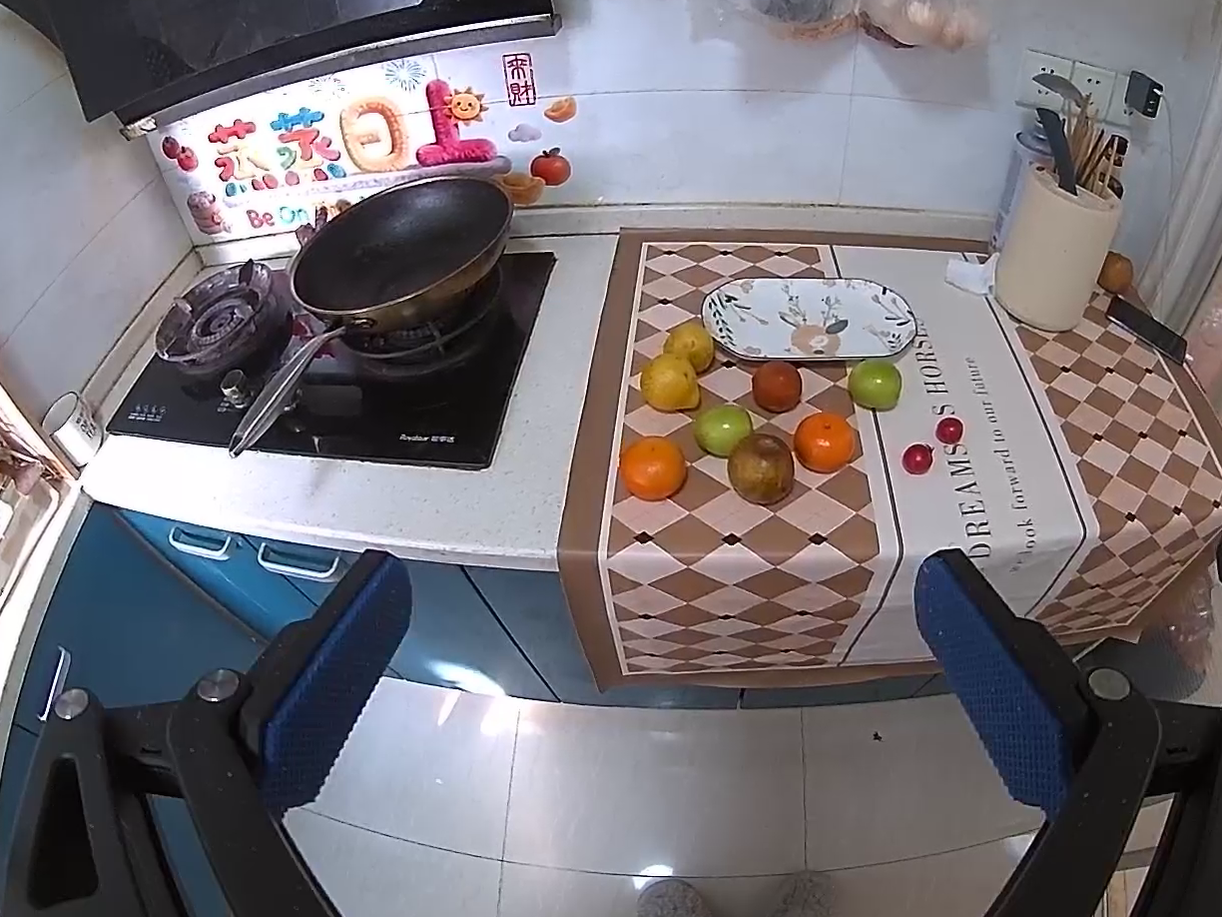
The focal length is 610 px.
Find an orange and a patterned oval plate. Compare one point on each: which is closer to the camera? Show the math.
Orange: at (654, 468), depth ≈ 58.9 cm
Patterned oval plate: at (793, 320), depth ≈ 78.6 cm
Depths: 58.9 < 78.6
Closer to the camera: orange
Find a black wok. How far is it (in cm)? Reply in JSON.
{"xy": [420, 243], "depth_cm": 81.9}
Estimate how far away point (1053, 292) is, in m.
0.719
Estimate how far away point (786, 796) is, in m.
0.985
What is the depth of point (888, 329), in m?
0.763
